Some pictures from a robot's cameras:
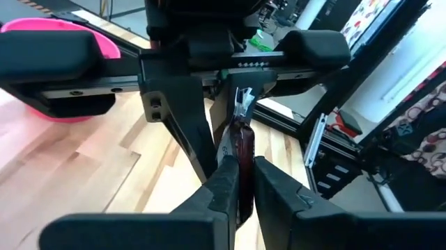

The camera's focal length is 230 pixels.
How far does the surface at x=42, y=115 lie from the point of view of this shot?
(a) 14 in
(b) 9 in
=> (a)
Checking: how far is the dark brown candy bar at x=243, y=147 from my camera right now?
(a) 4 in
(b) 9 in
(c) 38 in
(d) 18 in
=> (a)
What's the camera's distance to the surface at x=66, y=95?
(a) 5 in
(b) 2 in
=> (a)
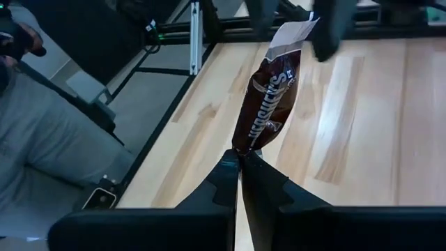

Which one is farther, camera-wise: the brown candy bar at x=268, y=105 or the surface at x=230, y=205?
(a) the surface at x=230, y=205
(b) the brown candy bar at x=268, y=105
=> (b)
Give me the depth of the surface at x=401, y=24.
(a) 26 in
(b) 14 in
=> (b)
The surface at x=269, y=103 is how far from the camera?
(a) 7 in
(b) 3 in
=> (b)
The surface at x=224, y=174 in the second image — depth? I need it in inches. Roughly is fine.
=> 3 in.
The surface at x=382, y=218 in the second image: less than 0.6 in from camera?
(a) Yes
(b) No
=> (b)
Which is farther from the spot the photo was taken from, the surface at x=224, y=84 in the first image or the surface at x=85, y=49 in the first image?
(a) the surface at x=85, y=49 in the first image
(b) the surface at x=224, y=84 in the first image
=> (b)
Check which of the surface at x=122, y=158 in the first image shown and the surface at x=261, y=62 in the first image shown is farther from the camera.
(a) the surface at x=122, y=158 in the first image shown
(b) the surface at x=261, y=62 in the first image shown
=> (a)
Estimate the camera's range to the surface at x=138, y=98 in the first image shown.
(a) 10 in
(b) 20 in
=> (b)
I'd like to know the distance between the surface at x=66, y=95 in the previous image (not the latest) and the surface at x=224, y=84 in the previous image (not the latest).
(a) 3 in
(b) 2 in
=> (a)
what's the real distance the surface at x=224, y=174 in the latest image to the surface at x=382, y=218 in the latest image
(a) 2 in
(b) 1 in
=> (a)
